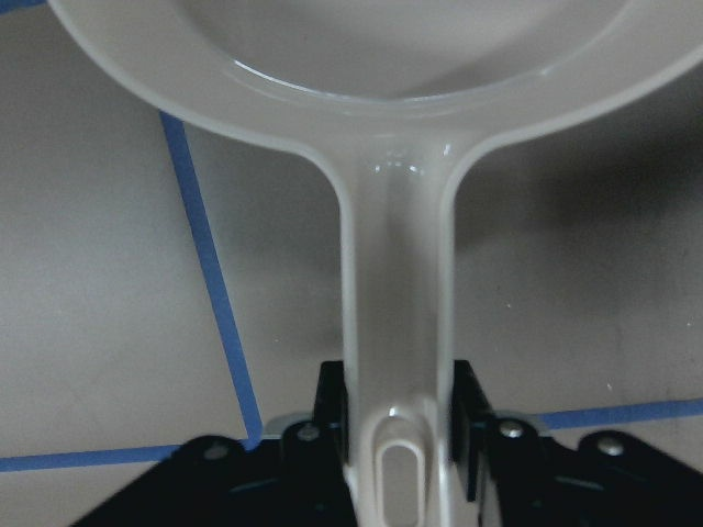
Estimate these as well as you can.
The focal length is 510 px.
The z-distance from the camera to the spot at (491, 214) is 23.1 cm.
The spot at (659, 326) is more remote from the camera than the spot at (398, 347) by 8.5 cm.
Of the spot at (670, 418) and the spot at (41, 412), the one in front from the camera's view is the spot at (670, 418).
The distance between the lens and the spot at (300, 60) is 18.8 cm.
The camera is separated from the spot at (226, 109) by 16.3 cm.
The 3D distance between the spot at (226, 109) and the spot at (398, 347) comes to 9.2 cm.
